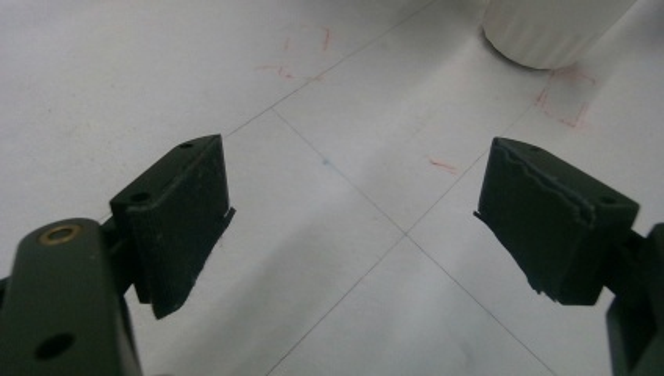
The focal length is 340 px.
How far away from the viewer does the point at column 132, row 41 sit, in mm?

188

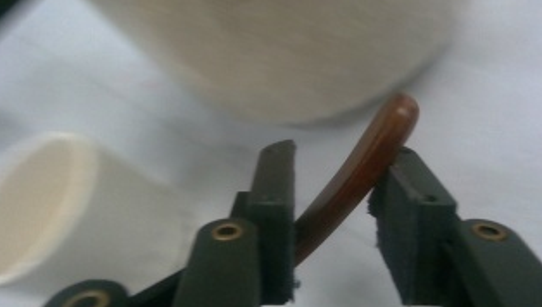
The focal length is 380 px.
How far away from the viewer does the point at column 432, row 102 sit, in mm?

165

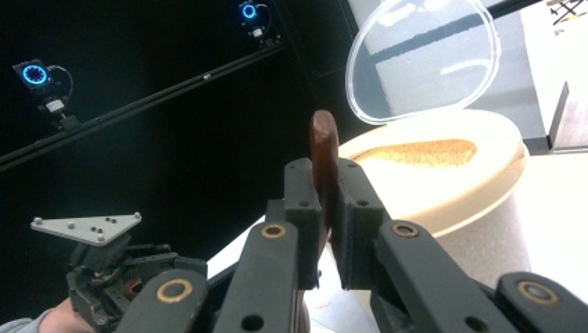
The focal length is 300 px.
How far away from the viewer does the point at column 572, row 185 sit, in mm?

347

